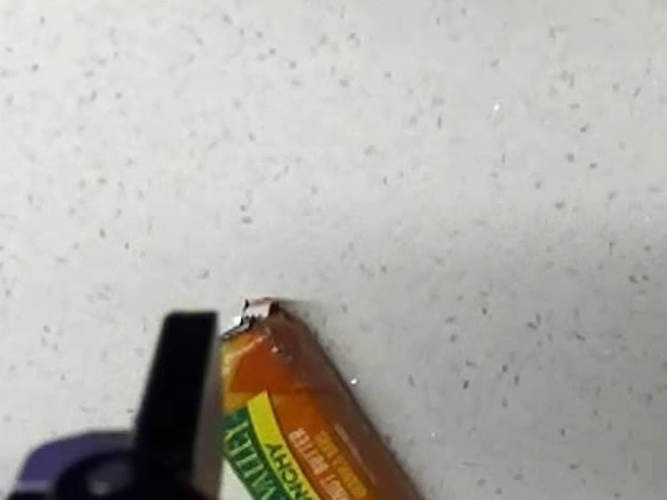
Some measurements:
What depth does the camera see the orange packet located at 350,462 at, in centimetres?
38.6 centimetres.
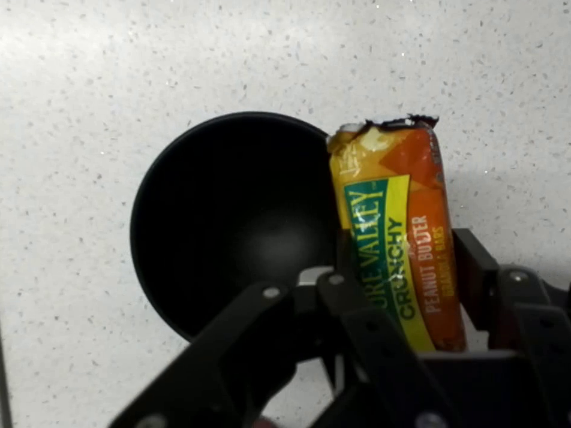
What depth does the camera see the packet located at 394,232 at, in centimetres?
15.5 centimetres.
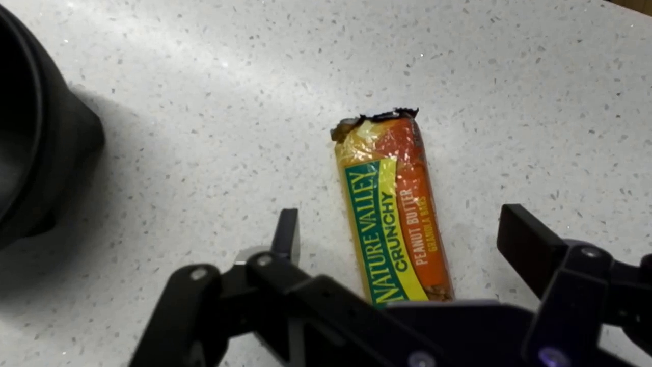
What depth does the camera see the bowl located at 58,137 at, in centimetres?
14.7 centimetres.
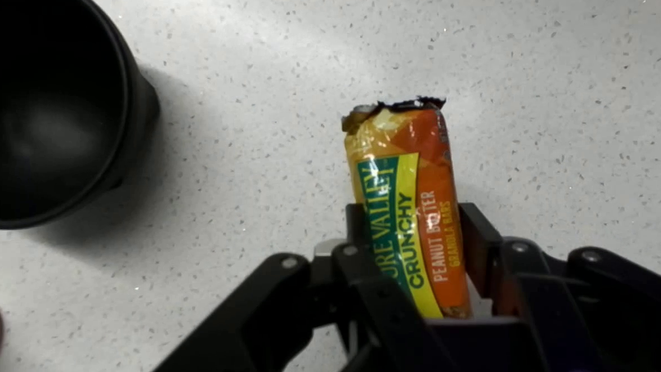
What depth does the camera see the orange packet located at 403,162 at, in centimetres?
16.0 centimetres.
